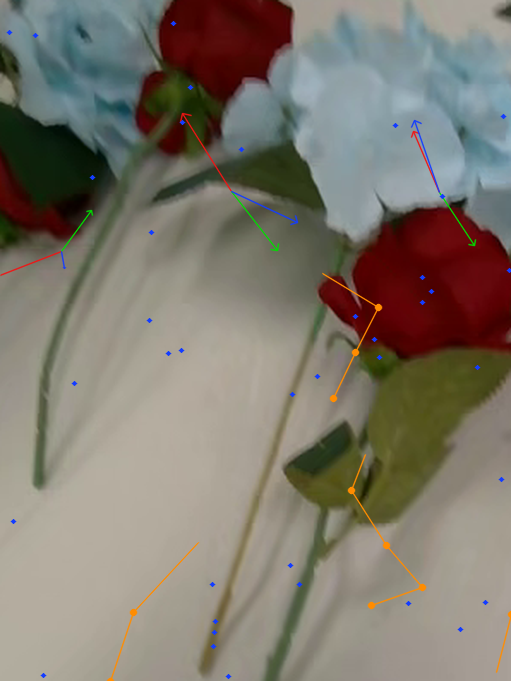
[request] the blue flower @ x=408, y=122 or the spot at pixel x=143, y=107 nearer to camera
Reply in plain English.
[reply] Measured from the camera, the closer of the blue flower @ x=408, y=122 and the spot at pixel x=143, y=107 is the blue flower @ x=408, y=122.
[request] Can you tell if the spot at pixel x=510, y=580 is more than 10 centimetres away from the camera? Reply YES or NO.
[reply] YES
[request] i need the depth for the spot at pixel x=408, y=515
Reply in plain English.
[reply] The range from the camera to the spot at pixel x=408, y=515 is 28.7 centimetres.
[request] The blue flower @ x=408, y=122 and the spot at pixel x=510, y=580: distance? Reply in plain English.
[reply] Measured point to point, the blue flower @ x=408, y=122 and the spot at pixel x=510, y=580 are 18.4 centimetres apart.
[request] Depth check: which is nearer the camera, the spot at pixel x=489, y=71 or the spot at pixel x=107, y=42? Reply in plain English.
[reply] Of the spot at pixel x=107, y=42 and the spot at pixel x=489, y=71, the one nearer the lens is the spot at pixel x=489, y=71.
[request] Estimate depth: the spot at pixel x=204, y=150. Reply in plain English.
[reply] The camera depth at the spot at pixel x=204, y=150 is 43.9 centimetres.
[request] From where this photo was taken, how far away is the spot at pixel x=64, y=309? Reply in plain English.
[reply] The spot at pixel x=64, y=309 is at a depth of 40.9 centimetres.
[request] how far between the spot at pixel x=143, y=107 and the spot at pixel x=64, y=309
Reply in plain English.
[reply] Between the spot at pixel x=143, y=107 and the spot at pixel x=64, y=309, the distance is 13.0 centimetres.
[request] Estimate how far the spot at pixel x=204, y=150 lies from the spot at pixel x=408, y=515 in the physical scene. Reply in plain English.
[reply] distance from the spot at pixel x=408, y=515 to the spot at pixel x=204, y=150 is roughly 26.6 centimetres
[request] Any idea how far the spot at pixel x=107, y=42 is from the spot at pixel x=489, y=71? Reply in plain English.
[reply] The spot at pixel x=107, y=42 and the spot at pixel x=489, y=71 are 24.2 centimetres apart.
